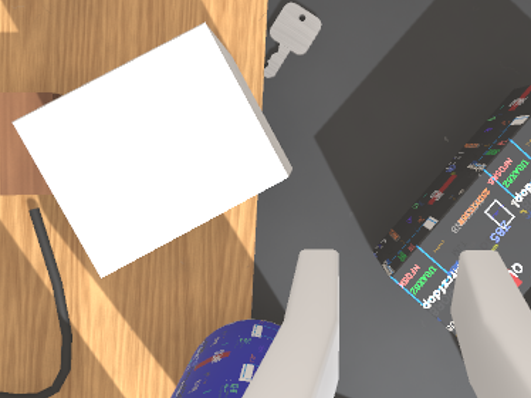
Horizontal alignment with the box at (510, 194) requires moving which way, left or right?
For the box at (510, 194), it's right.
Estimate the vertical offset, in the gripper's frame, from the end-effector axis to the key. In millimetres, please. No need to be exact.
That's 5 mm up, gripper frame.
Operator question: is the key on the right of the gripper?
No.
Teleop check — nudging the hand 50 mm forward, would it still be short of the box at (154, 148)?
Yes.
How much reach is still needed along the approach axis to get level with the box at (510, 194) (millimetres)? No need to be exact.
Something like 112 mm.
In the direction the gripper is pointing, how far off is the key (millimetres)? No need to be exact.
198 mm.
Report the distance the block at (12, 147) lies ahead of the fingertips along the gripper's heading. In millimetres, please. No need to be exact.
Something like 134 mm.
